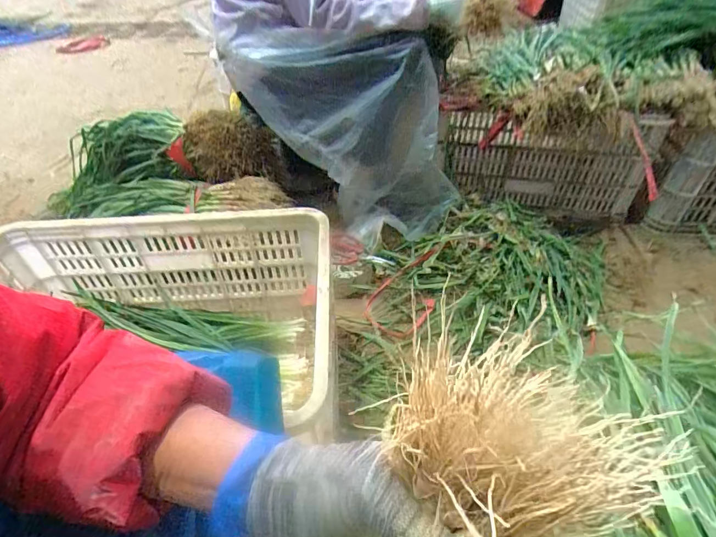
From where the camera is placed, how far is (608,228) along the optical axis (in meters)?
1.204

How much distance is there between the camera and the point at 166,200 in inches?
42.75

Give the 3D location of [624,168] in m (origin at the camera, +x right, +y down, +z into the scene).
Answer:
(0.737, -0.276, 1.147)

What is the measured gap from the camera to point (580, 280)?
40.23 inches

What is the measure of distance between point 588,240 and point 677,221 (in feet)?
0.799

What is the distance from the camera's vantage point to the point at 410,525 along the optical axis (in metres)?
0.186

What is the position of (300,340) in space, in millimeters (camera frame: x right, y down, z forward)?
(-125, 156, 903)

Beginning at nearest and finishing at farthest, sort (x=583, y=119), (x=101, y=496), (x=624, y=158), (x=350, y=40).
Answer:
(x=101, y=496), (x=350, y=40), (x=583, y=119), (x=624, y=158)

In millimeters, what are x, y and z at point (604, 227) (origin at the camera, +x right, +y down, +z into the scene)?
(717, -119, 1207)

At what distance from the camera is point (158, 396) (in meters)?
0.260

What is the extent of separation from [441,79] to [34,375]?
128.9cm

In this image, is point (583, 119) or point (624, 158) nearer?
point (583, 119)

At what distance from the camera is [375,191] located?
1.218 meters

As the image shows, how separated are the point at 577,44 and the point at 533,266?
0.593 meters

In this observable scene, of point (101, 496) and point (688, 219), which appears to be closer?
point (101, 496)

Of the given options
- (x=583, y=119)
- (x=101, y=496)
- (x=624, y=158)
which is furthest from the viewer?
(x=624, y=158)

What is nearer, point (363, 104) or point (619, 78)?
point (363, 104)

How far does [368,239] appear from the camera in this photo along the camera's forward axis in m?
1.162

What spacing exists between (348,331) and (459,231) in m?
0.388

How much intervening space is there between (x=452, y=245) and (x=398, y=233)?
0.160 m

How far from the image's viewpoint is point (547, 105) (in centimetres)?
98.0

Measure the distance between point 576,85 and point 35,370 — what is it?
112.0cm

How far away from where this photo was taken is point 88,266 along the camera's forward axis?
852mm
